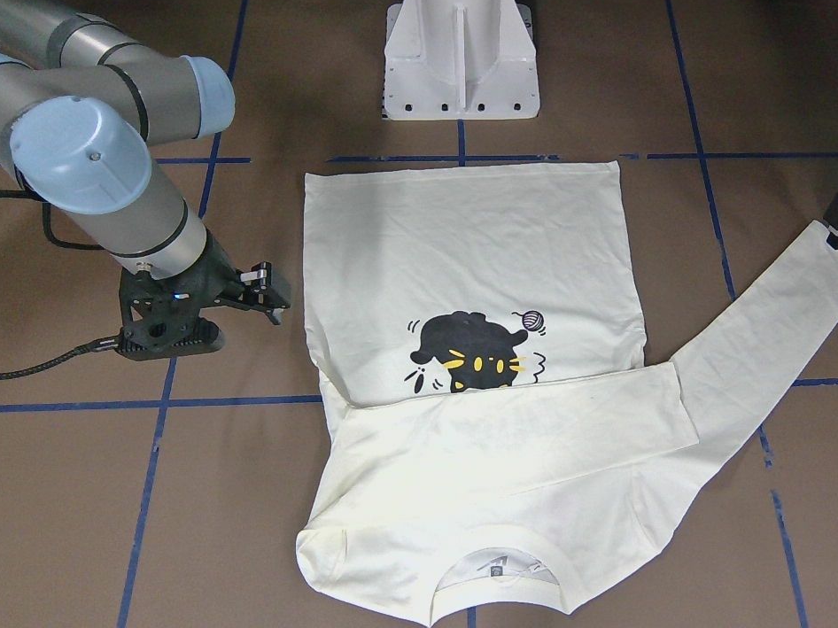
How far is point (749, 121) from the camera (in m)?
1.06
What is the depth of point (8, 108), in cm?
44.9
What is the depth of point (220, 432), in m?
0.80
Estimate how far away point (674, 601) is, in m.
0.73
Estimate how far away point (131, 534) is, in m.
0.74
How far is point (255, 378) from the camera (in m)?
0.83
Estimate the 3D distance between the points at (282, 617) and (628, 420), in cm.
48.3
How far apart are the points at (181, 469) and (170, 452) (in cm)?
2.6
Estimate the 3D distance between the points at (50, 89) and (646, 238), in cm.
74.6
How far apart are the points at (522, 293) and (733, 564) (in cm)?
44.8
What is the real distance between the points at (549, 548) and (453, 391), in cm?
23.6
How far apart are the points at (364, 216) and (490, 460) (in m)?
0.42
